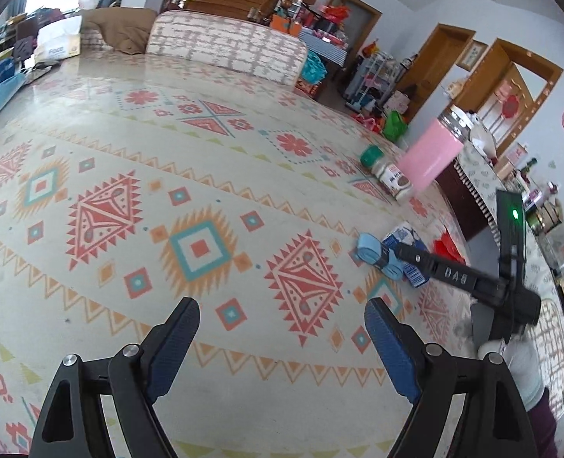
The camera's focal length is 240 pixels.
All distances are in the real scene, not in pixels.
The direct distance between the spot at pixel (155, 71) and the spot at pixel (354, 210) works out to 45 cm.
Comparing how far the tissue pack at (410, 237) and the spot at pixel (162, 417) are from the camera, the farther is the tissue pack at (410, 237).
Out of the spot at pixel (354, 210) and the spot at pixel (170, 56), the one further from the camera is the spot at pixel (170, 56).
Between the spot at pixel (148, 143) and the spot at pixel (286, 43), the one that comes first in depth is the spot at pixel (148, 143).
The photo places the spot at pixel (265, 346) at a depth of 15 cm.
Measured from the camera, the spot at pixel (155, 71) is 35 cm away.
Taking depth into account, the tissue pack at (410, 237) and the spot at pixel (162, 417) are 30 cm apart.
